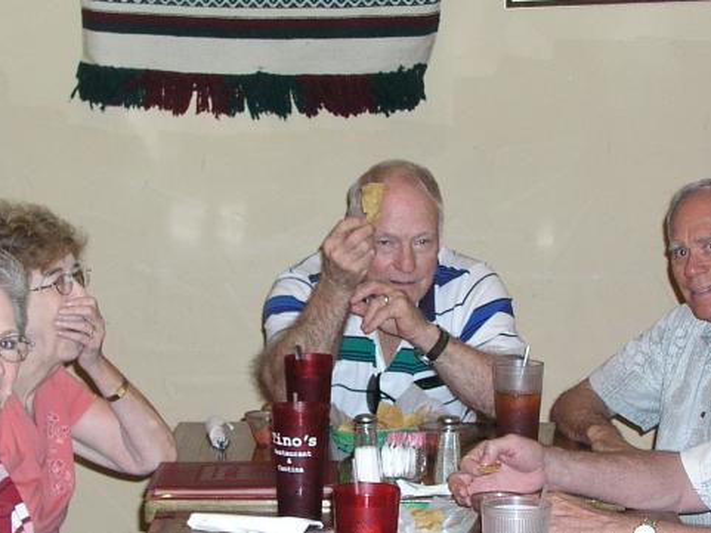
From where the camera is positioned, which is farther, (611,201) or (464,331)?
(611,201)

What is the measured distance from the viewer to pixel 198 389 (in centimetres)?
390

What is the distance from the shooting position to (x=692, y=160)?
374cm

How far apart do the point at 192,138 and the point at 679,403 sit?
1535 millimetres

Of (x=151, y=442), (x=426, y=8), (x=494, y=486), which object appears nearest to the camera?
(x=494, y=486)

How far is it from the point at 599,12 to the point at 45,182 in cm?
158

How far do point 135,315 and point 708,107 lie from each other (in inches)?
66.3

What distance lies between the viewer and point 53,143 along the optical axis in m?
3.81

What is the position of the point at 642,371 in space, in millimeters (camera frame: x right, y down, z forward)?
(680, 249, 3231)

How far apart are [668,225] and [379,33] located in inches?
41.1

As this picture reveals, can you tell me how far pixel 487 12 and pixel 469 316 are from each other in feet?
3.14

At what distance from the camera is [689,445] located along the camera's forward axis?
302 centimetres

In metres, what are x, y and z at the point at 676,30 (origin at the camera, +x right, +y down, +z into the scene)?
(0.87, -0.64, 3.69)

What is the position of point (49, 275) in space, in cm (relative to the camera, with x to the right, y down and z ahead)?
(-55, 2, 253)

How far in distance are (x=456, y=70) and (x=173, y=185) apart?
2.74 ft

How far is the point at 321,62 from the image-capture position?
3744 mm

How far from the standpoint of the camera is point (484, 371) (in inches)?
116

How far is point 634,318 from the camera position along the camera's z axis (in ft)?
12.5

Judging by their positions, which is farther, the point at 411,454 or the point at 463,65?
the point at 463,65

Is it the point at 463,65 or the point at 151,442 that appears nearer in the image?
the point at 151,442

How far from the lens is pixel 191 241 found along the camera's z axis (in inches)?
151

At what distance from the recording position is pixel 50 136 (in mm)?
3806

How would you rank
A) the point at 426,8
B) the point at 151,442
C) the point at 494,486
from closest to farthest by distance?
the point at 494,486
the point at 151,442
the point at 426,8
